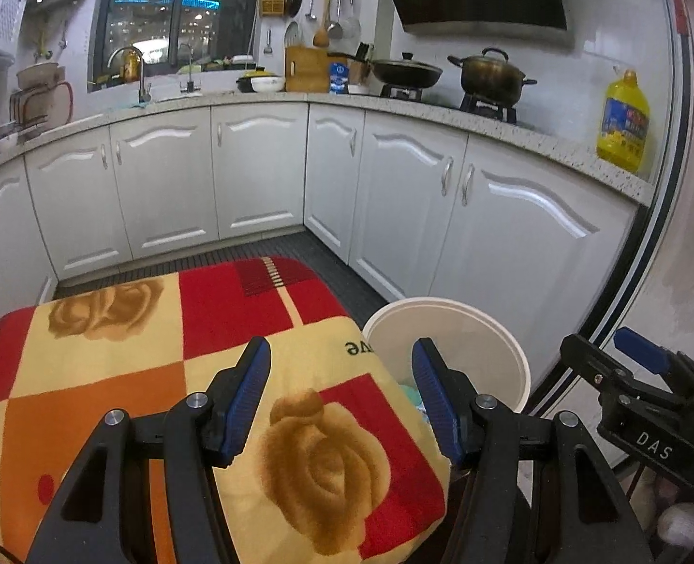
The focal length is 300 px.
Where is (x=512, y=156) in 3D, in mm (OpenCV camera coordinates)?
(370, -275, 544)

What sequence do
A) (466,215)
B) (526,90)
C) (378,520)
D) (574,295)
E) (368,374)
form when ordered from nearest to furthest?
1. (378,520)
2. (368,374)
3. (574,295)
4. (466,215)
5. (526,90)

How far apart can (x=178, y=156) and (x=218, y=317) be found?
1080 mm

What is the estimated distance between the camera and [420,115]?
70.1cm

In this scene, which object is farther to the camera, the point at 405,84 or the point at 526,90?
the point at 405,84

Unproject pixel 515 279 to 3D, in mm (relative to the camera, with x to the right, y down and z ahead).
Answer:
(402, -3, 628)

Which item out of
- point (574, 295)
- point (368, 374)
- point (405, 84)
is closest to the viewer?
point (368, 374)

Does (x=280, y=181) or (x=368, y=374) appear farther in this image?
(x=280, y=181)

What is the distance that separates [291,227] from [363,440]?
1.443m

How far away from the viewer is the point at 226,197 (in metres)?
1.272

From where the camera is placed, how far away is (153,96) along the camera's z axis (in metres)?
1.102

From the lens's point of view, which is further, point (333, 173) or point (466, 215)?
point (333, 173)

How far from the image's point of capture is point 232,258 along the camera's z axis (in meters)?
1.340

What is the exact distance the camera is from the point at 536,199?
1.737 ft

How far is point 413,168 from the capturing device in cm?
82.1

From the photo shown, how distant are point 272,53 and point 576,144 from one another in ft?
5.559

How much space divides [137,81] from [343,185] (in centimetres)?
134.4

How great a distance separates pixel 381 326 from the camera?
0.463 m

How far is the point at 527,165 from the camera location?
0.520 meters

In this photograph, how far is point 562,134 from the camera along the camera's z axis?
0.792 metres

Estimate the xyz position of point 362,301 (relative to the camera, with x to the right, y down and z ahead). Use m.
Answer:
(0.062, 0.076, 1.162)

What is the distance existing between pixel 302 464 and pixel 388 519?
3.13 inches

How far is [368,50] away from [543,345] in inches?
62.22
